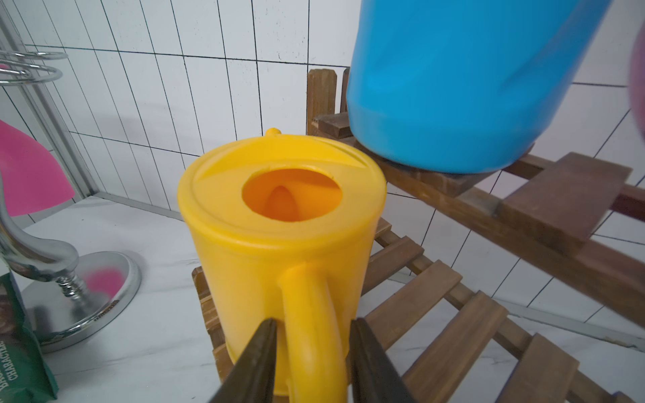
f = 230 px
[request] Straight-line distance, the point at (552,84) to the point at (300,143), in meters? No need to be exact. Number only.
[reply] 0.10
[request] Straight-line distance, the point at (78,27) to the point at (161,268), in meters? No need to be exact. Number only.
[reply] 0.42
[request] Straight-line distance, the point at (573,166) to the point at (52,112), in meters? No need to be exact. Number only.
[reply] 0.84
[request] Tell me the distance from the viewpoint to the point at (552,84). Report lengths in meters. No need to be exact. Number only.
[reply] 0.08
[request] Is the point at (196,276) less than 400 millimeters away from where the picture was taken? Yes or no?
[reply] Yes.
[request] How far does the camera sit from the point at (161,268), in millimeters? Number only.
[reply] 396
